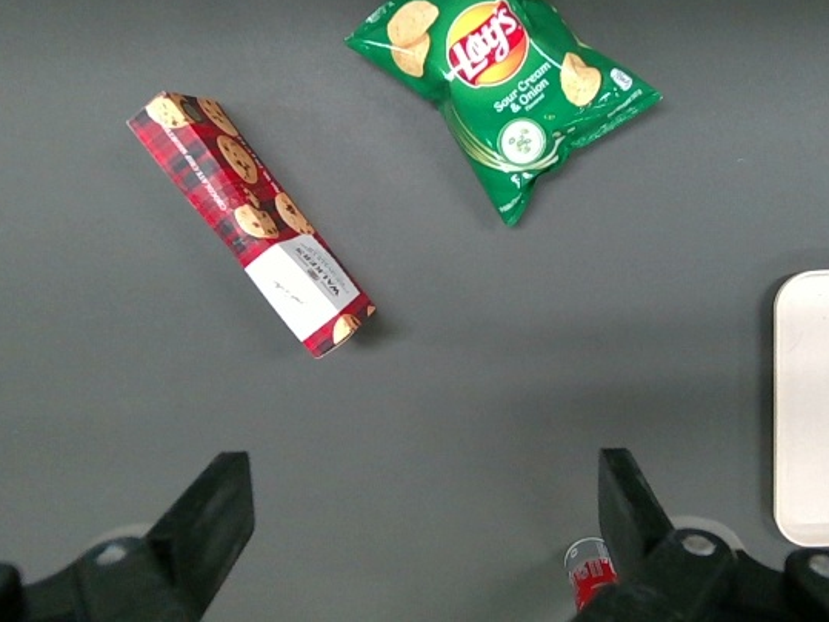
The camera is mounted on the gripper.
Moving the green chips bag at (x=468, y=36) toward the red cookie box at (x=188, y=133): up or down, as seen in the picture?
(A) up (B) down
B
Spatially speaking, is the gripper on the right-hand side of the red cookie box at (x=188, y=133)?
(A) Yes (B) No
A
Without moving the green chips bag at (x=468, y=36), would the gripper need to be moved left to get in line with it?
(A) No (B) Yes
A
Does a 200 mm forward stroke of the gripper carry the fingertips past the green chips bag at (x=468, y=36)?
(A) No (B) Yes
A
